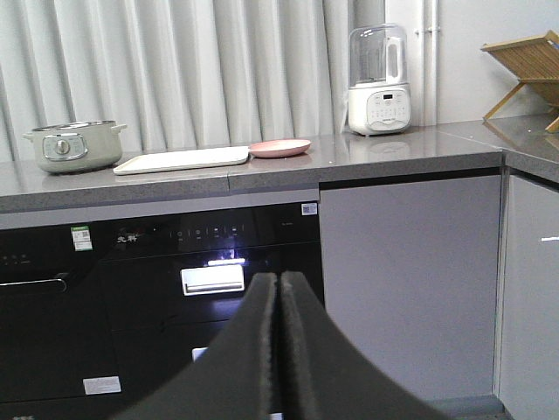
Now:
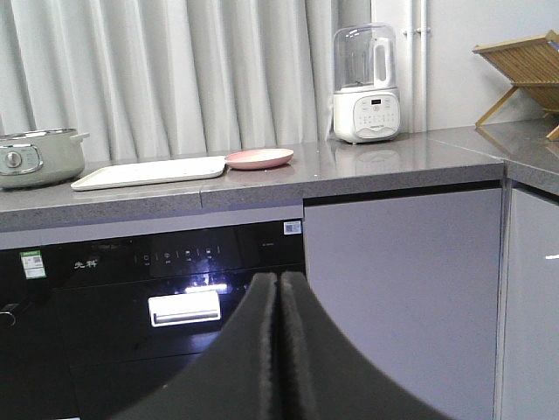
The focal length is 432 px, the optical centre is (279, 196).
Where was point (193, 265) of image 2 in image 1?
[220, 241]
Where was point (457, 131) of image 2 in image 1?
[465, 125]
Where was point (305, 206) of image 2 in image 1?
[321, 189]
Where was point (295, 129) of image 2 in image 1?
[312, 122]
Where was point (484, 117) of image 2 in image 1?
[491, 112]
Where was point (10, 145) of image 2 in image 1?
[59, 134]
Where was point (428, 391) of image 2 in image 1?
[432, 361]
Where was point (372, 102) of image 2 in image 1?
[384, 97]
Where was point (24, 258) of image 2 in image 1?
[74, 232]
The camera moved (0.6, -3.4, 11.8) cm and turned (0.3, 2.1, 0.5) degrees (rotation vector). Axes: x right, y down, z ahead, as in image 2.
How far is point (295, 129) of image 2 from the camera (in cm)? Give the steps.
Match in image 1: (312, 122)
Lens distortion: small
With the camera's turn undone = (312, 122) rotated by (-0.3, -2.1, -0.5) degrees = (295, 124)
Parallax in y = 124 - 129 = -5 px, too small to triangulate
Estimated depth ≈ 157.4 cm
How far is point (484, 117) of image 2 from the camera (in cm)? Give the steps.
Match in image 1: (491, 112)
Lens distortion: small
With the camera's turn undone = (491, 112) rotated by (-0.3, -2.1, -0.5) degrees = (471, 114)
Parallax in x = 471 - 484 = -13 px
Pixels from centre = 471 - 279 = 192 px
Depth = (focal length * move right - pixels from centre * move ahead) / parallax = (432 * 0.6 - 192 * 11.8) / (-13) = (259.2 - 2265.6) / (-13) = -2006.4 / (-13) = 154.3 cm
